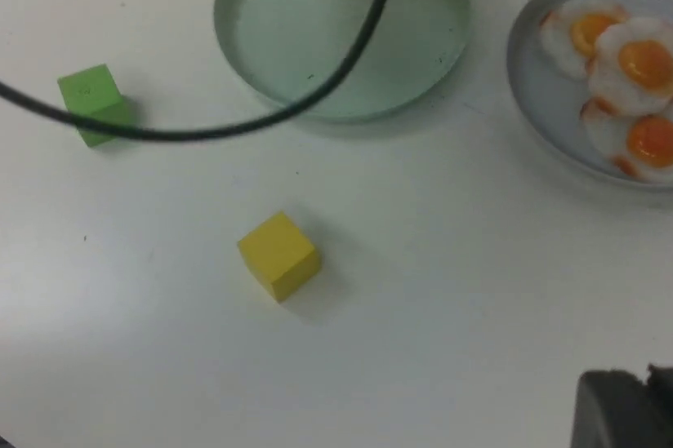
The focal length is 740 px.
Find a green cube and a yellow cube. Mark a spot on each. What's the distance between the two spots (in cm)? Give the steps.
Green cube: at (94, 100), depth ≈ 49.7 cm
Yellow cube: at (279, 253), depth ≈ 45.2 cm
Gap in the image plane ≈ 16.3 cm
Depth gap = 49.7 − 45.2 = 4.5 cm
Straight-line distance = √(gap in the image plane² + depth gap²) = √(16.3² + 4.5²) = 16.9 cm
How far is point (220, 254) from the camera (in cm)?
48.9
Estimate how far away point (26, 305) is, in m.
0.476
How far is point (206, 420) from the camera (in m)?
0.444
